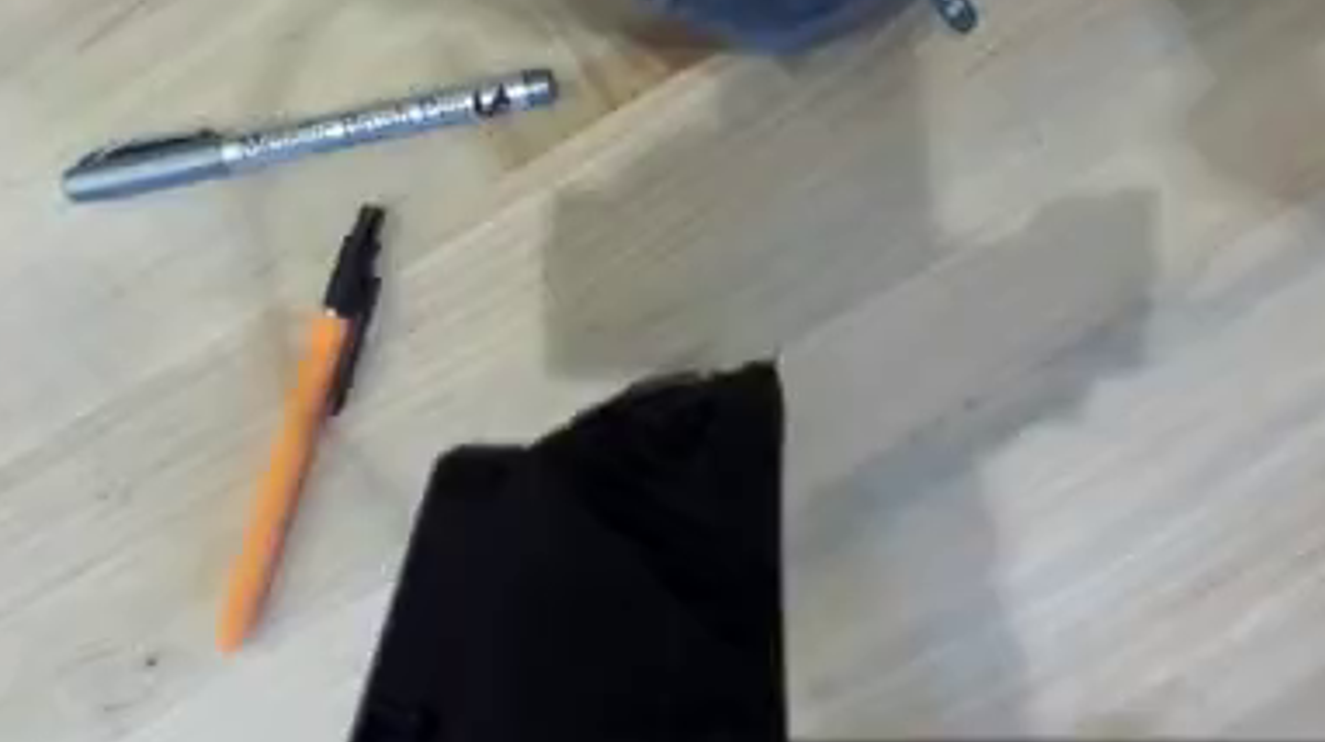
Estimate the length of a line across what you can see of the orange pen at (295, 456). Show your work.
Actual size ≈ 14.4 cm
Edge pixels: (229, 648), (381, 213)
Size in pixels = √((381 − 229)² + (648 − 213)²) = 461 px
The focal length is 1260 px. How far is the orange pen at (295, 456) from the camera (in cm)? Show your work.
Depth = focal length × actual size / size in pixels = 1260 × 14.4 / 461 = 39.4 cm
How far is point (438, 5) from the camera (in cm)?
37.6
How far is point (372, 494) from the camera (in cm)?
39.6
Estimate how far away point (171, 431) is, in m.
0.386
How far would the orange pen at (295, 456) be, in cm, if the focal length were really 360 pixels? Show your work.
Depth = focal length × actual size / size in pixels = 360 × 14.4 / 461 = 11.2 cm
